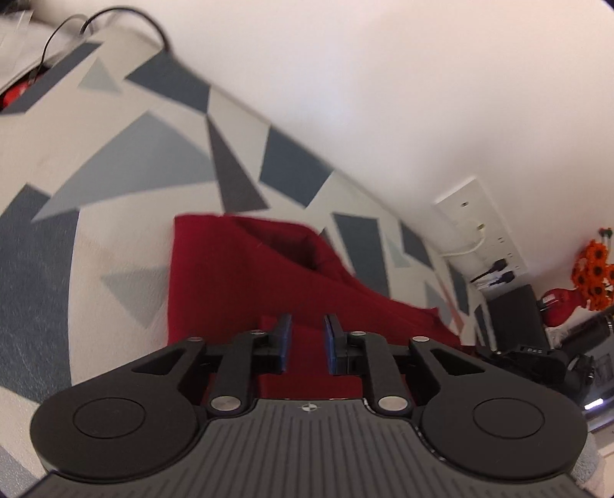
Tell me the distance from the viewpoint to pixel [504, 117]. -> Approximately 0.312 metres
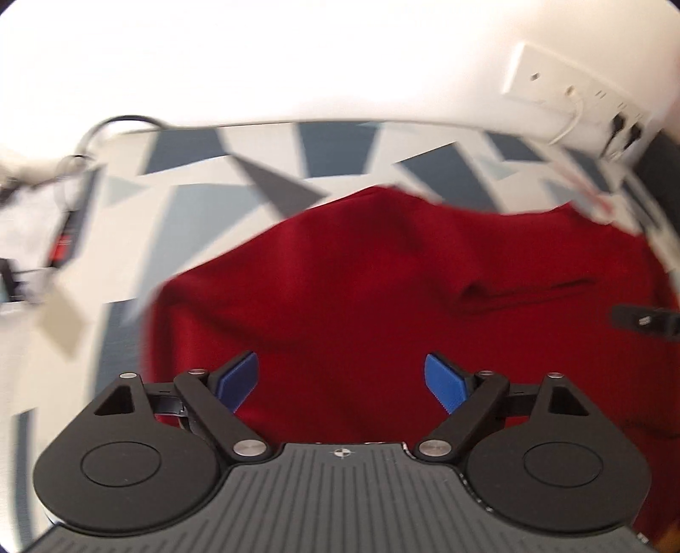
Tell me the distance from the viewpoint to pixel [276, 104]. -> Approximately 0.346 metres
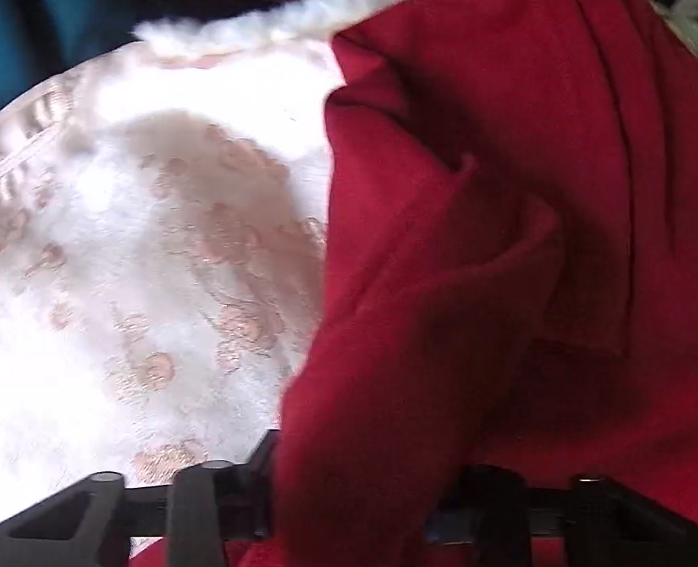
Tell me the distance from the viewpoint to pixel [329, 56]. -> Approximately 0.202 metres
